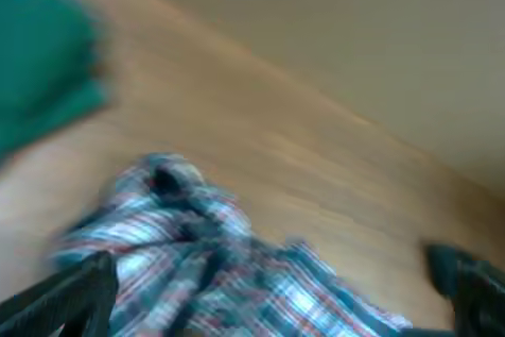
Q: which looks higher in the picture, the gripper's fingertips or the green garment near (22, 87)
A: the green garment near (22, 87)
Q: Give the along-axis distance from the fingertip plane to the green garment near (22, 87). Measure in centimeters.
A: 25.6
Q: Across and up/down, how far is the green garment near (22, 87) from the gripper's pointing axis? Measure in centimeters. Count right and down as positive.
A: -26.0, 2.4
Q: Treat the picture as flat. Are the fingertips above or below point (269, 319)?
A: above
